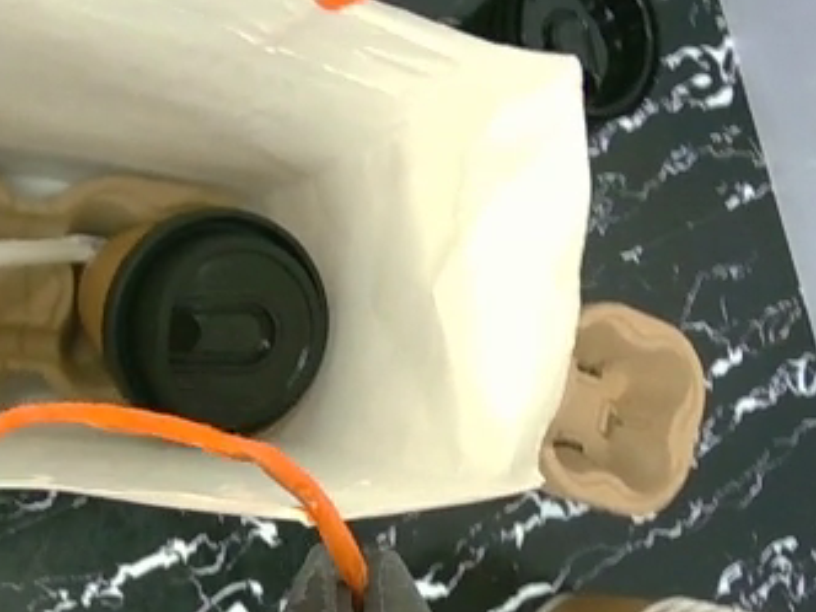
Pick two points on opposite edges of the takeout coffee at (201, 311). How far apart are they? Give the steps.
True span ≈ 8.3 cm
Endpoints: (103, 285), (326, 346)
Apparent span = √((326 - 103)² + (346 - 285)²) = 231 px
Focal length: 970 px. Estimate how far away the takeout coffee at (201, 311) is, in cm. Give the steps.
Depth = focal length × true span / apparent span = 970 × 8.3 / 231 = 34.9 cm
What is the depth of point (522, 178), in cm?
24.4
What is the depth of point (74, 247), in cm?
38.4
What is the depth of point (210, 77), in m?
0.295
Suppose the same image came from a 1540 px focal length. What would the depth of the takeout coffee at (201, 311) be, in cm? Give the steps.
Depth = focal length × true span / apparent span = 1540 × 8.3 / 231 = 55.3 cm
